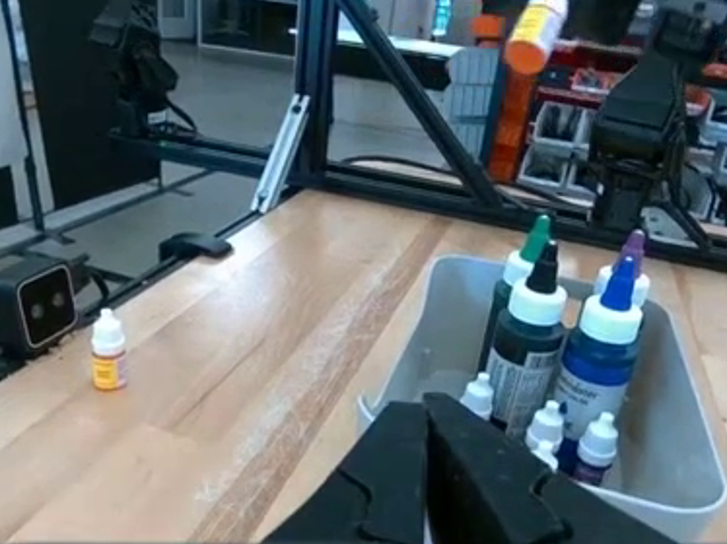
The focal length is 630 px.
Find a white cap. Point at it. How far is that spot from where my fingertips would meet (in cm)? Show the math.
Where the fingertips would meet: pixel (422, 416), depth: about 10.9 cm
White cap: pixel (597, 447), depth: about 30.5 cm
Ahead = object depth - fingertip depth = 30.5 - 10.9 = 19.6 cm
Right of the fingertips: about 10.5 cm
Down from the fingertips: about 4.9 cm
Straight-line distance = sqrt(ahead^2 + right^2 + down^2) = sqrt(19.6^2 + 10.5^2 + 4.9^2) = 22.8 cm
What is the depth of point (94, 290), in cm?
47.1
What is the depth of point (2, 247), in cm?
243.9
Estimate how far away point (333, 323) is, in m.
0.47
